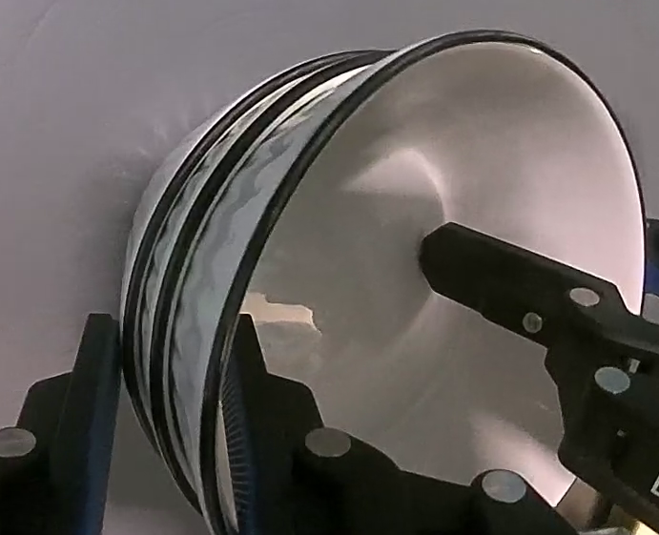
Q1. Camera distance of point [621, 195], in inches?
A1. 4.4 in

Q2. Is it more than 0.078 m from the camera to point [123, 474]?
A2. yes

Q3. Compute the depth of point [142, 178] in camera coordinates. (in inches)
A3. 5.8 in

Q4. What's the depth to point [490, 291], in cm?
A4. 12.5 cm

